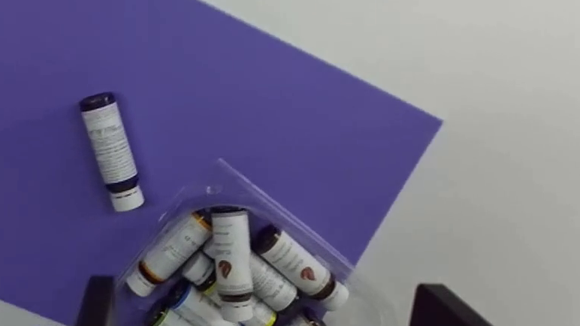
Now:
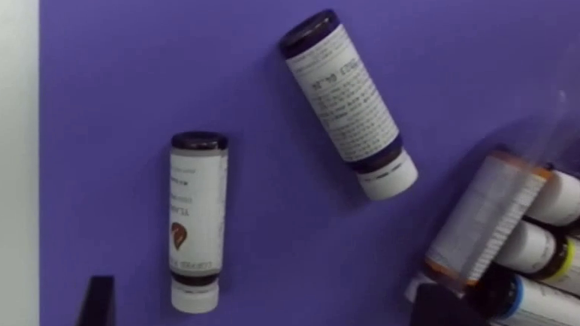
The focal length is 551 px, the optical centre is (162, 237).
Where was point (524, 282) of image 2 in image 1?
[191, 289]
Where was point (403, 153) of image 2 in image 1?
[137, 187]
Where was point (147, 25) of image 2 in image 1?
[10, 61]
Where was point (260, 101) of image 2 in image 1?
[67, 129]
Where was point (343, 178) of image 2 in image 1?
[102, 193]
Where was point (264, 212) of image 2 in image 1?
[55, 196]
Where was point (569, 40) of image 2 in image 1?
[251, 158]
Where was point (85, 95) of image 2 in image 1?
out of view
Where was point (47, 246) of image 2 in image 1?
out of view
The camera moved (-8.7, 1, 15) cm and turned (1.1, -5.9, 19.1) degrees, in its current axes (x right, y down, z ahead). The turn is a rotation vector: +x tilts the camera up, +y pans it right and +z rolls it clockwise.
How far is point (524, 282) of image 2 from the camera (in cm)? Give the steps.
In image 1: (191, 289)
Lens distortion: small
Without the rotation = (191, 289) rotated by (-1.1, 5.9, -19.1) degrees = (265, 278)
Shift in x = 265 − 524 = -259 px
Pixels from centre = 265 − 162 = 103 px
Depth = (focal length × move right − pixels from centre × move ahead) ÷ shift = (551 × (-8.7) − 103 × 15) ÷ (-259) = (-4793.7 − 1545) ÷ (-259) = -6338.7 ÷ (-259) = 24.5 cm
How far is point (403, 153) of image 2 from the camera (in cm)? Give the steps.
In image 1: (137, 187)
Lens distortion: small
Without the rotation = (137, 187) rotated by (-1.1, 5.9, -19.1) degrees = (180, 199)
Shift in x = 180 − 403 = -223 px
Pixels from centre = 180 − 162 = 18 px
Depth = (focal length × move right − pixels from centre × move ahead) ÷ shift = (551 × (-8.7) − 18 × 15) ÷ (-223) = (-4793.7 − 270) ÷ (-223) = -5063.7 ÷ (-223) = 22.7 cm
